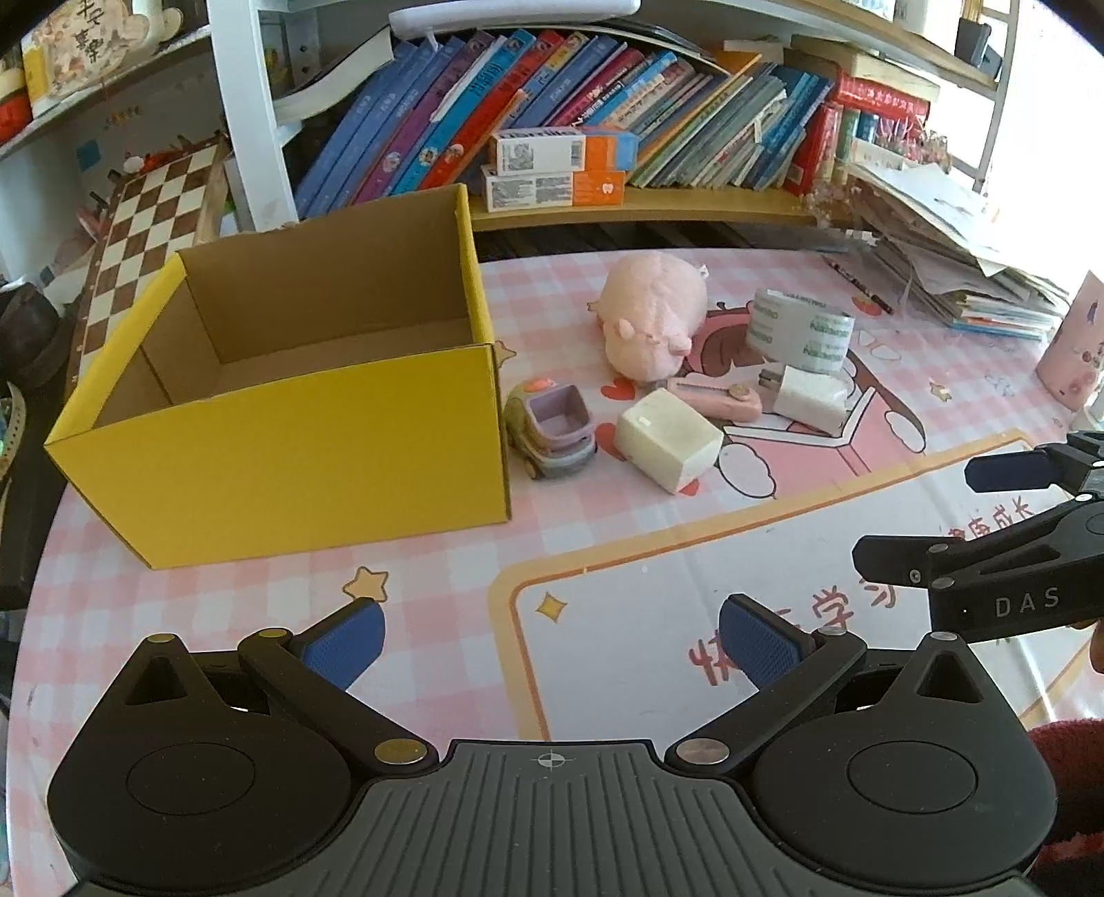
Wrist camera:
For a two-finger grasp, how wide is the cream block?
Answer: The cream block: about 0.057m.
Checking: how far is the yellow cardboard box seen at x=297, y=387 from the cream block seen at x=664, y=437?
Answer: Looks like 0.193m.
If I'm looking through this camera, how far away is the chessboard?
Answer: Looks like 0.338m.
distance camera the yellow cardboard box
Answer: Somewhere near 0.182m.
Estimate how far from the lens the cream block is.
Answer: Depth: 0.285m.
